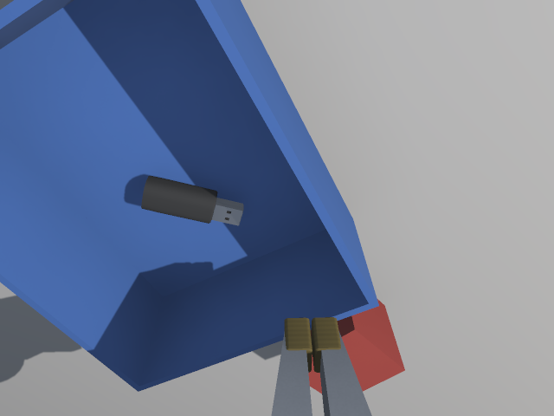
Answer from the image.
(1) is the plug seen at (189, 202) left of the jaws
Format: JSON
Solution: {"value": true}
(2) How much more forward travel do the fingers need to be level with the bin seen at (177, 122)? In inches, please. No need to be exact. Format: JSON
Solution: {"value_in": 2}
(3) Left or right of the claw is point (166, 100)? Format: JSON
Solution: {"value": "left"}
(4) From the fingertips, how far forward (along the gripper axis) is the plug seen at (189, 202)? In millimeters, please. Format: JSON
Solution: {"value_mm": 41}
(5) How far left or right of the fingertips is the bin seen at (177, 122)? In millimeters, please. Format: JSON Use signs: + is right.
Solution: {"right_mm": -50}
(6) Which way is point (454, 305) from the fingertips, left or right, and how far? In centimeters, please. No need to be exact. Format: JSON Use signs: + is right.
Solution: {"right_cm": 9}
